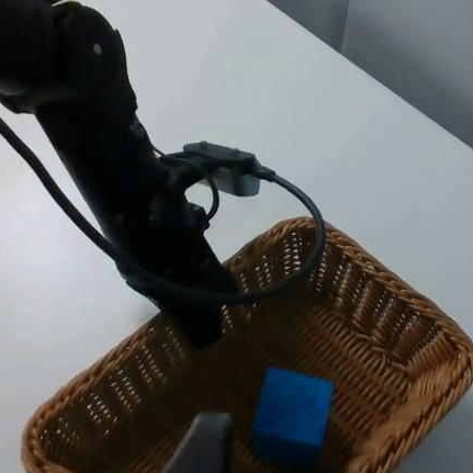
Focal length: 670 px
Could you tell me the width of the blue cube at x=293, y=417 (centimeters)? About 4.9cm across.
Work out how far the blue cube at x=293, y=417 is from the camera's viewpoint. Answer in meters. About 0.462m.
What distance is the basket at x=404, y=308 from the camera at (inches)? Around 20.6in.
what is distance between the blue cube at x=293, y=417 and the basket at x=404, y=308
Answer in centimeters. About 13.1cm.
